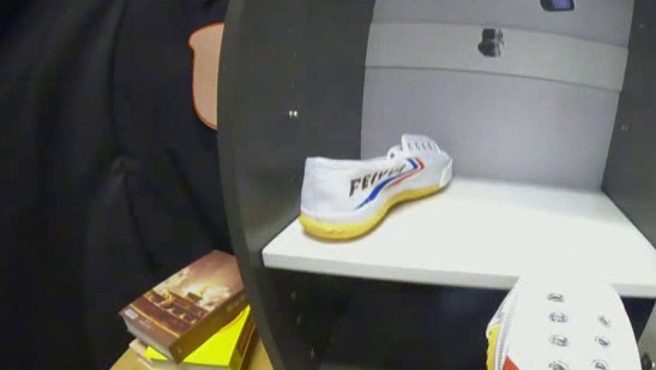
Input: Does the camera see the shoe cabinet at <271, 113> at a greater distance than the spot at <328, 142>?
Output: nope
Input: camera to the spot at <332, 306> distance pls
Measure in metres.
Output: 0.457
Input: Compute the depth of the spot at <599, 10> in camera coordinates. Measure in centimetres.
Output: 37.9
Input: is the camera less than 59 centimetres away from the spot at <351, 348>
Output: yep
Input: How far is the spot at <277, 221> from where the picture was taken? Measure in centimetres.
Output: 33.4
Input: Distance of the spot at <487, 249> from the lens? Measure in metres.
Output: 0.284
